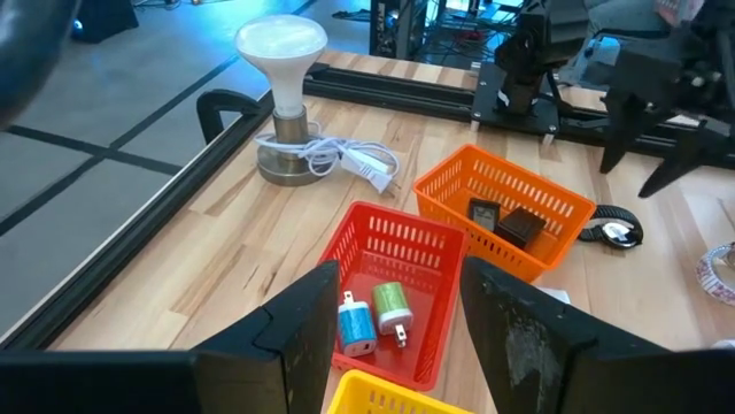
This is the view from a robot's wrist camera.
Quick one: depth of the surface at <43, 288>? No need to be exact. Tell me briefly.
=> The distance between the lens and the surface at <43, 288> is 1.29 m.
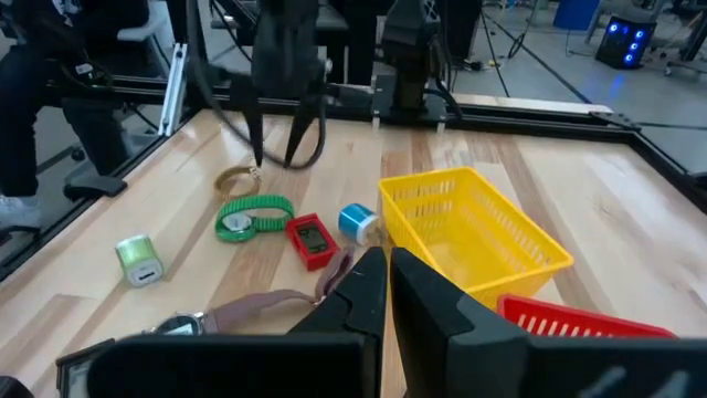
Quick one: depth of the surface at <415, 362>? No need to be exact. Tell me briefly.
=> The distance between the lens and the surface at <415, 362> is 0.08 m.
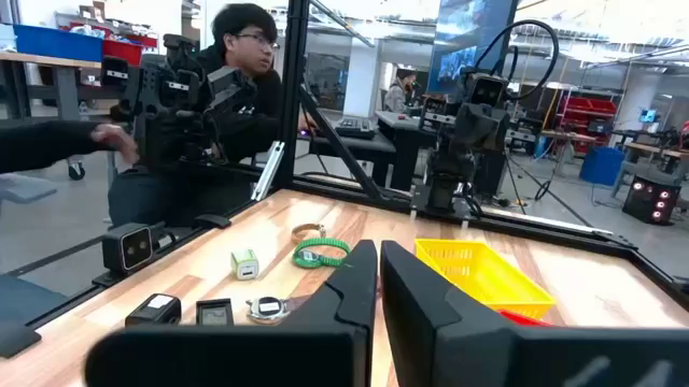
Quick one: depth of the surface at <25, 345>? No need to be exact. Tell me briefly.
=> The distance between the lens and the surface at <25, 345> is 0.30 m.
